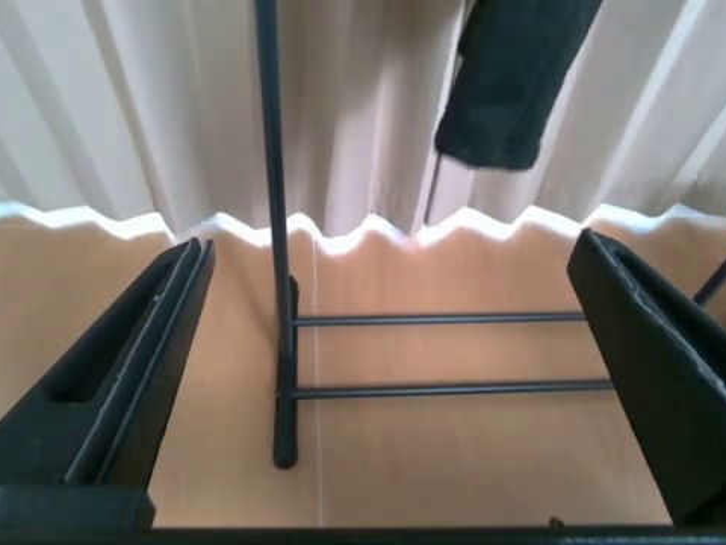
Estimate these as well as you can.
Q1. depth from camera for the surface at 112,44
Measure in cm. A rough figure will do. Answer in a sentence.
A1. In camera coordinates, the surface at 112,44 has a depth of 86 centimeters.

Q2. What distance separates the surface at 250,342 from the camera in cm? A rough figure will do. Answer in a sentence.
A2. Along the camera's viewing axis, the surface at 250,342 is 98 centimeters out.

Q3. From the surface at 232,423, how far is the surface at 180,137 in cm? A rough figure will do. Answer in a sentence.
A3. From the surface at 232,423 to the surface at 180,137 it is 58 centimeters.

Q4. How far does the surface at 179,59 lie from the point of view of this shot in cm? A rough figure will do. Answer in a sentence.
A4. The camera sees the surface at 179,59 at a depth of 91 centimeters.

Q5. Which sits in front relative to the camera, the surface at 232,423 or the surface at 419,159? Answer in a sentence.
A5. The nearer to the camera, of the surface at 232,423 and the surface at 419,159, is the surface at 232,423.

